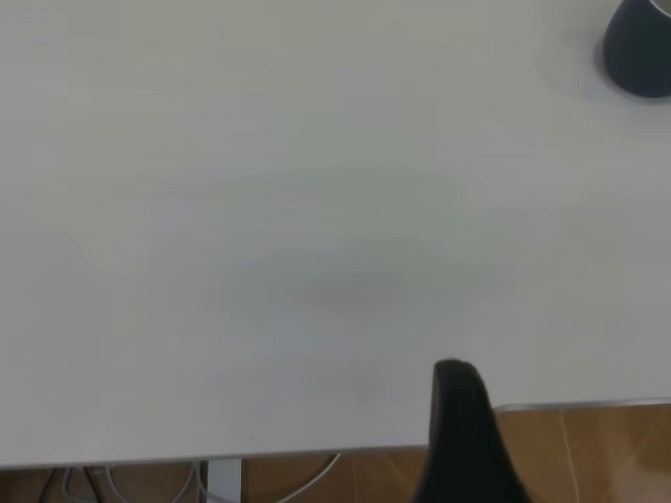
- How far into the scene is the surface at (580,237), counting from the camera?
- Approx. 49.3 cm.
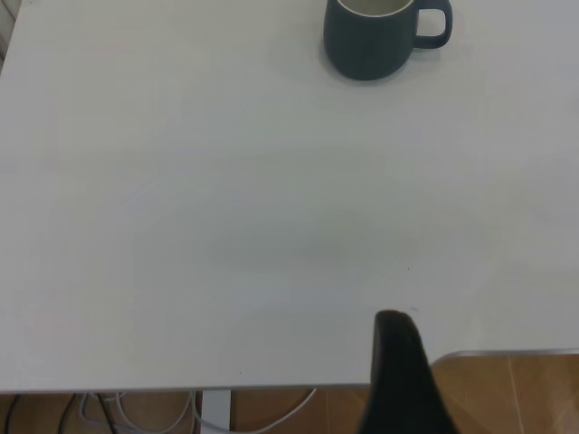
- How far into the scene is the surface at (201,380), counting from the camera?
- Approx. 42.7 cm.
